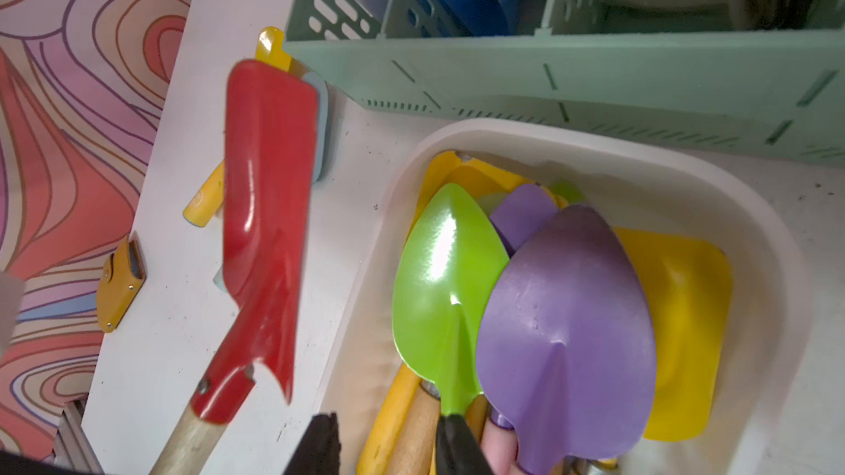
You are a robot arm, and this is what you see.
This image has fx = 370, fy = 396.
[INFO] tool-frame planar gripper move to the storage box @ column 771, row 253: 0.12 meters to the right, then 0.03 meters up
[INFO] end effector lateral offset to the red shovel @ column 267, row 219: 0.04 meters to the left
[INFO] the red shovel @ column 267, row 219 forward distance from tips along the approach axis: 0.05 meters
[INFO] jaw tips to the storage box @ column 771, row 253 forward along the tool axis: 0.04 meters
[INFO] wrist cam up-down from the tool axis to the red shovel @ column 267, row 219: 0.04 meters up
